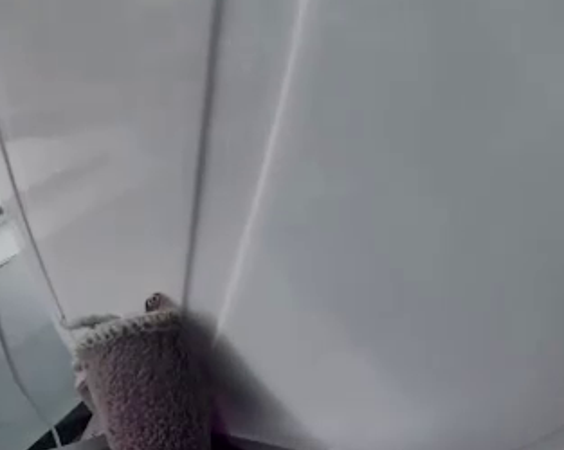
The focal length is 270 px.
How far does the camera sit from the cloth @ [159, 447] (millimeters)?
approx. 51 mm
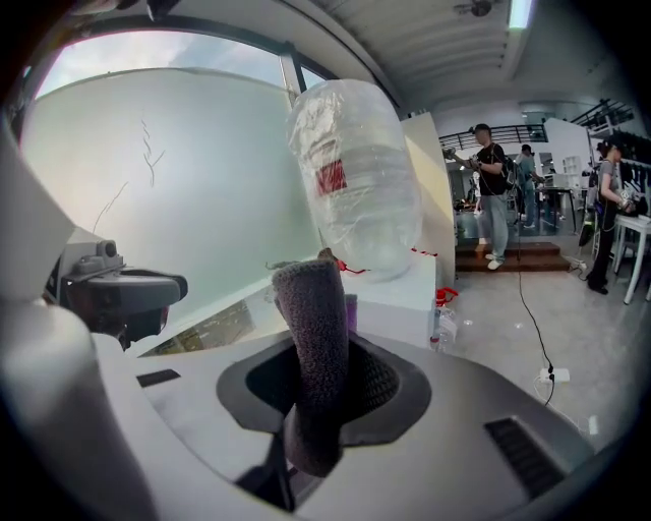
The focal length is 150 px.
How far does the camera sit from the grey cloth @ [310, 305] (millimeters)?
approx. 74 mm
